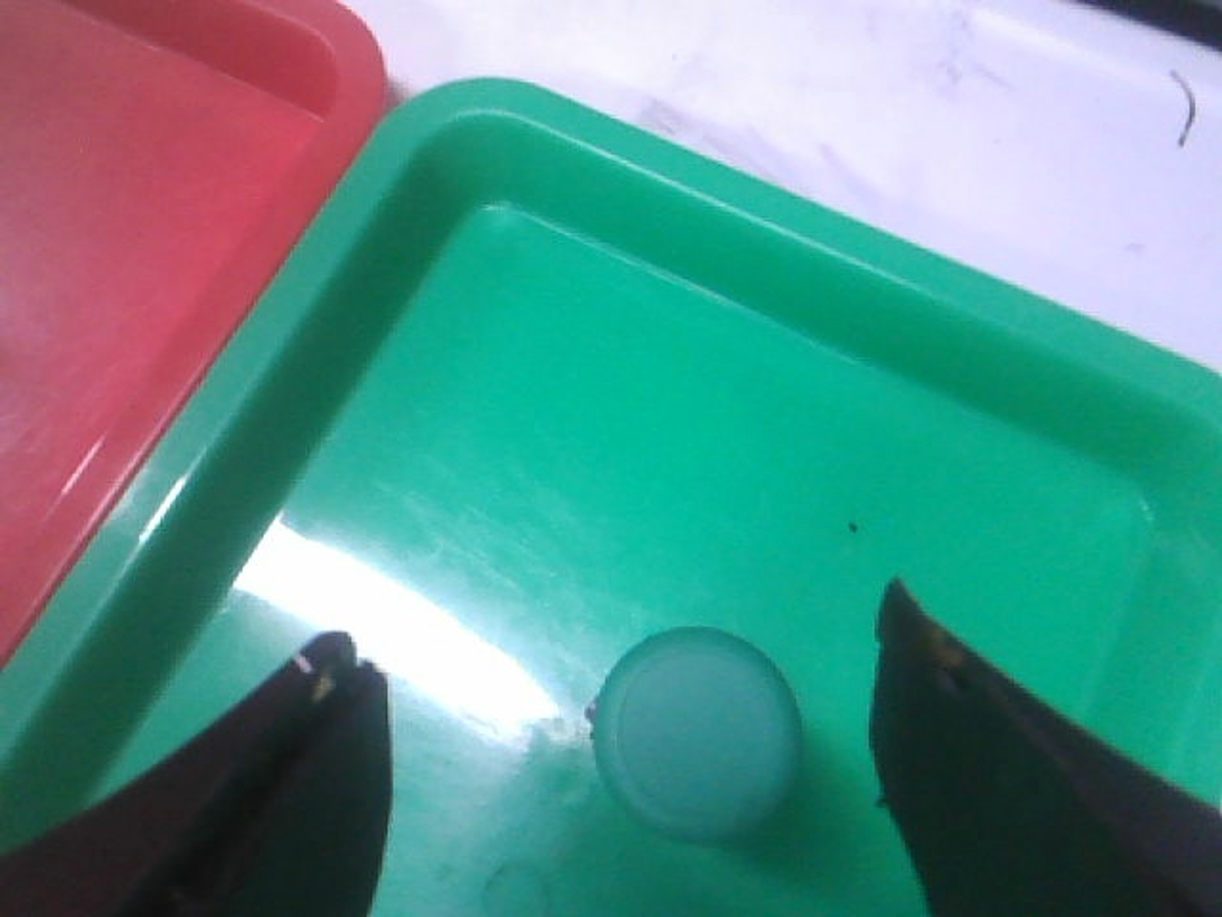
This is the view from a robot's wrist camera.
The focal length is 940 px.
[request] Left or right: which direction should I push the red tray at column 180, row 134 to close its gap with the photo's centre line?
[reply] Right
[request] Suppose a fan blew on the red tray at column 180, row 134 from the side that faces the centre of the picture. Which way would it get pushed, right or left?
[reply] Left
